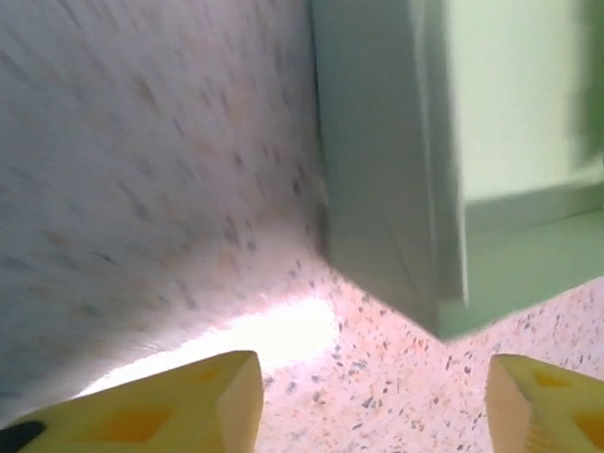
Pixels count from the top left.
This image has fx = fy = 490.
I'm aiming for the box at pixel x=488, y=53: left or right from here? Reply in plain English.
I'm going with right.

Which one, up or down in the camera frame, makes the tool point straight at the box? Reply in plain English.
In the picture, up.

